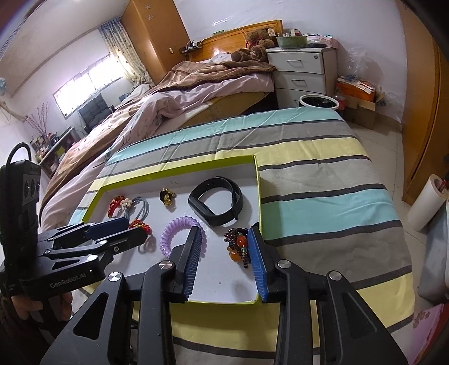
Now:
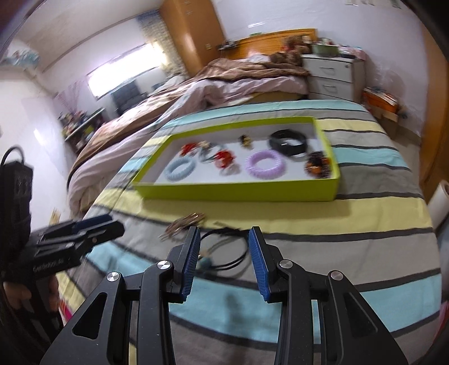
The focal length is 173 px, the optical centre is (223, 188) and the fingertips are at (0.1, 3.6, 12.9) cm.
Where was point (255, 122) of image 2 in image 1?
[182, 169]
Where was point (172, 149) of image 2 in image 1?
[104, 202]
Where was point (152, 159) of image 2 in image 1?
[88, 213]
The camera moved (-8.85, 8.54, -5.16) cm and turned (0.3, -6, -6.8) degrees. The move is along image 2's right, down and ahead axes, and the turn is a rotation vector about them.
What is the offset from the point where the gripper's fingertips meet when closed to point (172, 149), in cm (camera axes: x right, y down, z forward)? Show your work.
Match in image 1: (104, 202)
Lens distortion: too large to triangulate
Estimated depth: about 34.1 cm
Right of the camera: about -10.5 cm
Down from the camera: about -8.0 cm
Offset = (right, down, depth) - fingertips = (-10.5, -8.0, 34.1) - (0.1, 3.6, 12.9) = (-10.6, -11.6, 21.2) cm
Would closing now pinch that exact spot? no
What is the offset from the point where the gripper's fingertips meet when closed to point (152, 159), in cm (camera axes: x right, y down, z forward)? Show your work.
Match in image 1: (88, 213)
Lens distortion: too large to triangulate
Estimated depth: about 29.4 cm
Right of the camera: about -12.8 cm
Down from the camera: about -5.3 cm
Offset = (right, down, depth) - fingertips = (-12.8, -5.3, 29.4) - (0.1, 3.6, 12.9) = (-12.9, -8.9, 16.5) cm
Would closing now pinch that exact spot? no
